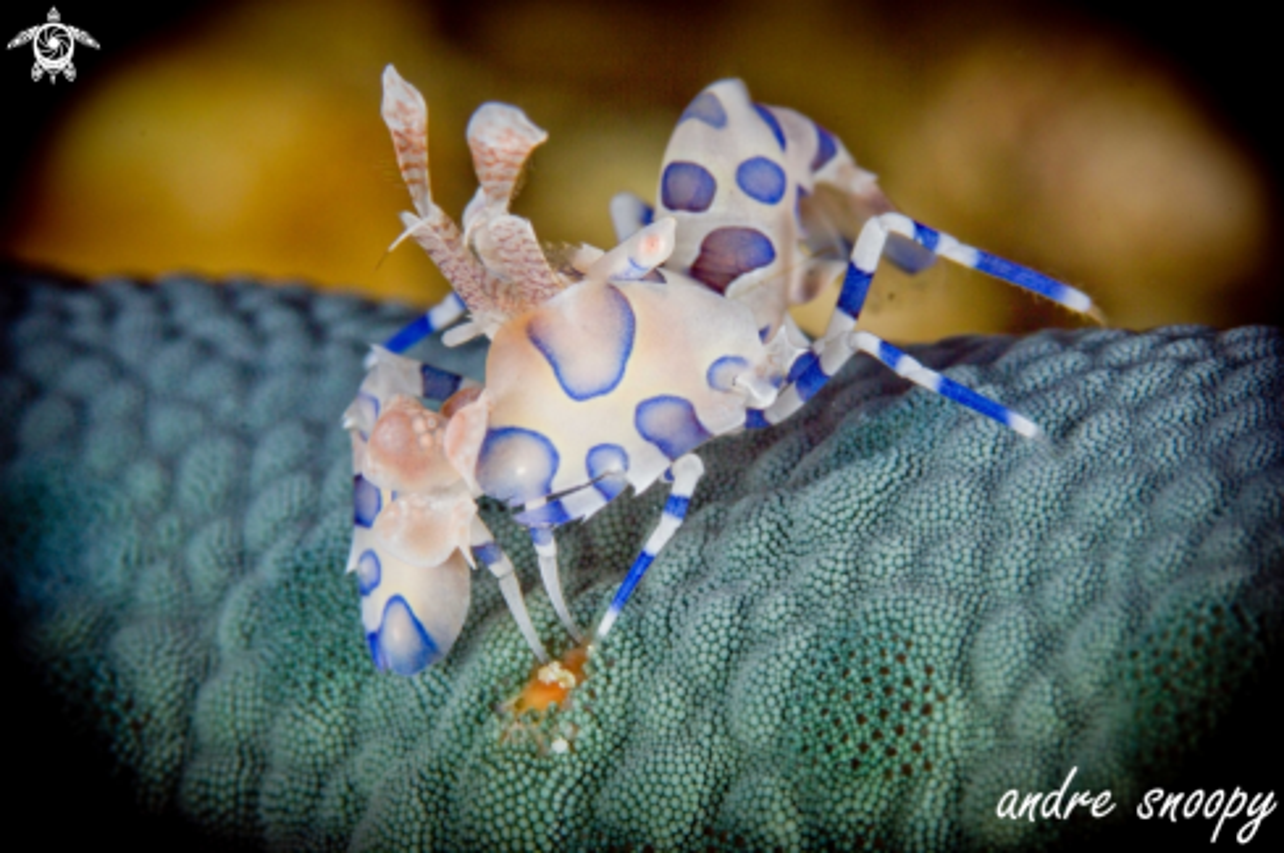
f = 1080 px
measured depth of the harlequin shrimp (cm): 5.5
